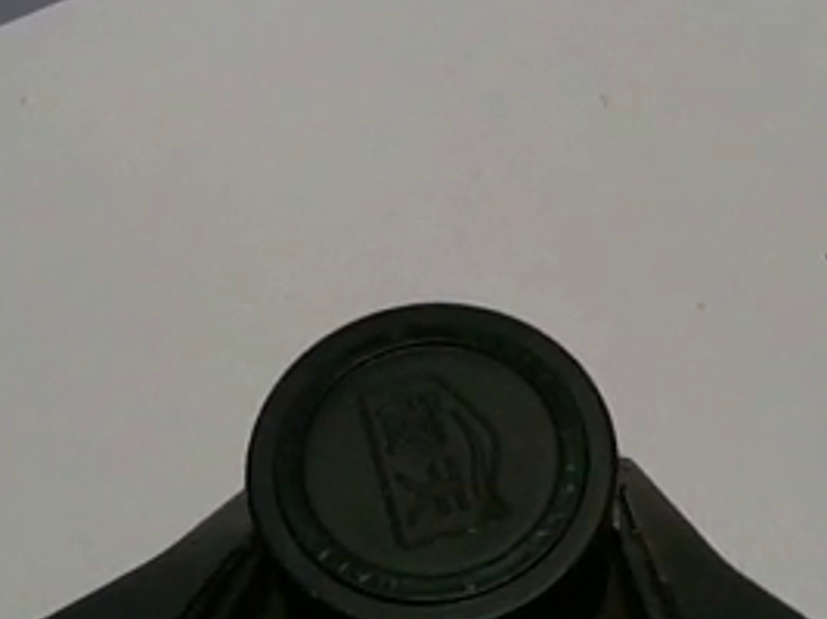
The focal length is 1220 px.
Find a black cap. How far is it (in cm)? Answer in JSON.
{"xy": [435, 456], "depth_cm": 11.6}
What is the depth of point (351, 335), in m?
0.125
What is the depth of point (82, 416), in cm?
39.7
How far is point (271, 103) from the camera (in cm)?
46.7
